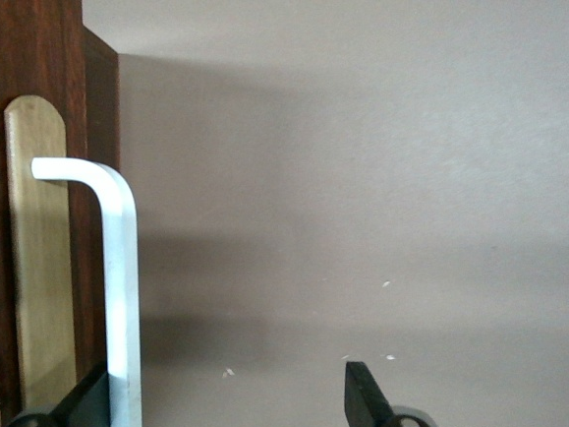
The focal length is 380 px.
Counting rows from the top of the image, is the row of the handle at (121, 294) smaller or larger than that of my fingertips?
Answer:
Smaller.
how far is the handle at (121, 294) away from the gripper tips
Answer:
About 6.7 centimeters.
